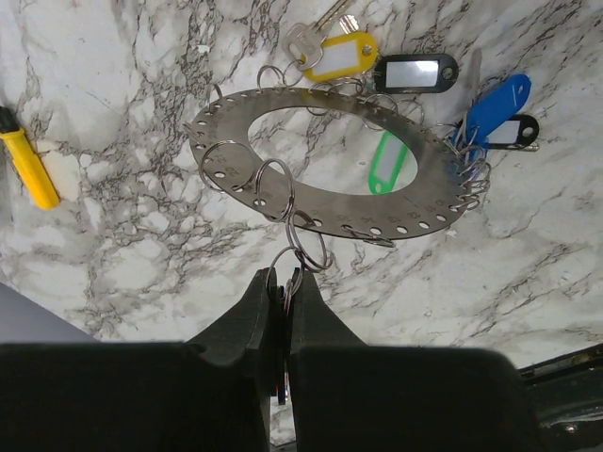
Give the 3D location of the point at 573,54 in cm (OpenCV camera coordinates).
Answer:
(14.7, -9.6, 19.9)

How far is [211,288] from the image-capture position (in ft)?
1.300

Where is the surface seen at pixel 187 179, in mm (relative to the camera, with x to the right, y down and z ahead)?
(-99, -44, 314)

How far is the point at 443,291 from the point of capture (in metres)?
0.324

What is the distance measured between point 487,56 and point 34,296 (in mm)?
588

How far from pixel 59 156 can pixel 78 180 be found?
2.5cm

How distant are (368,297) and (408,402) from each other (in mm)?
326

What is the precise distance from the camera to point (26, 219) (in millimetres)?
401

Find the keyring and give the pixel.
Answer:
[320,201]

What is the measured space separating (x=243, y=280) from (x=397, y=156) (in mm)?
201

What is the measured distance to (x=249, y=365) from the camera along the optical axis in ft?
0.200

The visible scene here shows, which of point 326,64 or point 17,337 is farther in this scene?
point 17,337

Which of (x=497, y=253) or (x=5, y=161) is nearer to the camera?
(x=497, y=253)

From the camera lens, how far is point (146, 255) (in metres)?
0.389

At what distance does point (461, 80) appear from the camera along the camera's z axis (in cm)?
22.0

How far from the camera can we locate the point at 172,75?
261 millimetres

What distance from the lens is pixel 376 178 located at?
0.272 meters
